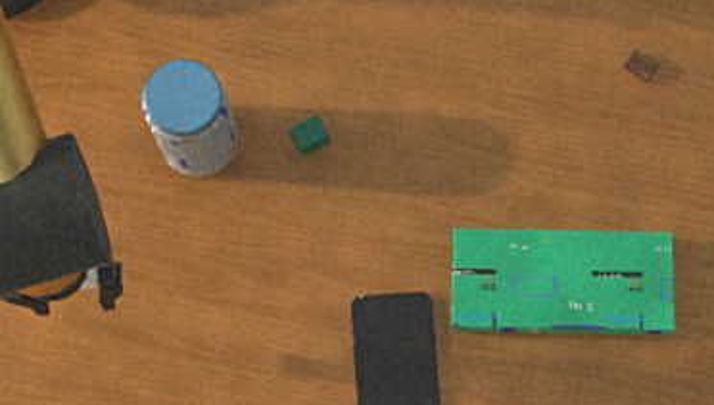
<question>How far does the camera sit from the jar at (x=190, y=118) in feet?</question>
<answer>~4.5 ft</answer>
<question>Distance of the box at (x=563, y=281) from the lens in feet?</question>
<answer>~4.7 ft</answer>
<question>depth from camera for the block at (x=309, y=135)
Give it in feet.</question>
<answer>~4.9 ft</answer>
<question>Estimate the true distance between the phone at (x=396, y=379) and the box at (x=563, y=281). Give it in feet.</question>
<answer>~0.6 ft</answer>
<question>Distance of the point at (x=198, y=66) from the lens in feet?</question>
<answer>~4.6 ft</answer>
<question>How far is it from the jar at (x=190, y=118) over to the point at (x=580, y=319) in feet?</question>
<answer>~1.3 ft</answer>
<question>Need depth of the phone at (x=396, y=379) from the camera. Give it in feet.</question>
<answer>~4.7 ft</answer>
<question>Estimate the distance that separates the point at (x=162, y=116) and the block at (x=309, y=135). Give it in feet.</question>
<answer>~0.5 ft</answer>
